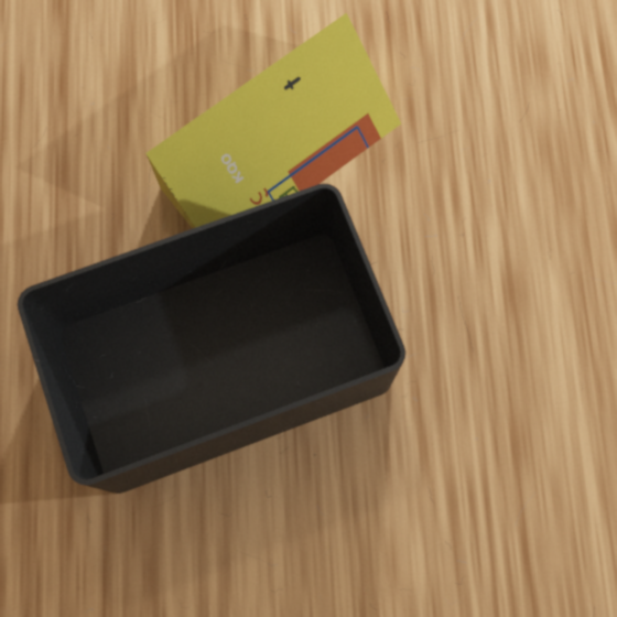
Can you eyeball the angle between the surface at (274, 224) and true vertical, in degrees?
0

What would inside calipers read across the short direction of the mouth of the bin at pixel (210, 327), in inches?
3.5

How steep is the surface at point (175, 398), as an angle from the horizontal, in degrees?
0

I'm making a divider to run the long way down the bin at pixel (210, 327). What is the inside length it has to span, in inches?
5.8

